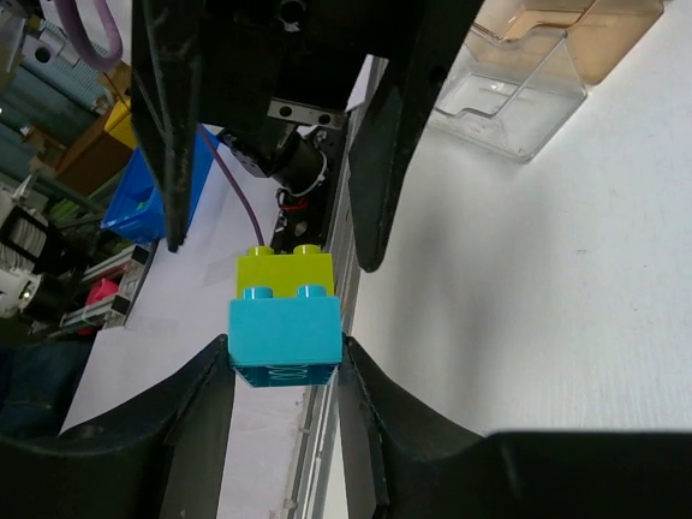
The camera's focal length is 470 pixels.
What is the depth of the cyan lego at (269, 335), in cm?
12.9
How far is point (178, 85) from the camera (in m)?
0.16
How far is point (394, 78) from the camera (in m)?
0.19
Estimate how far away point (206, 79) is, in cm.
20.2
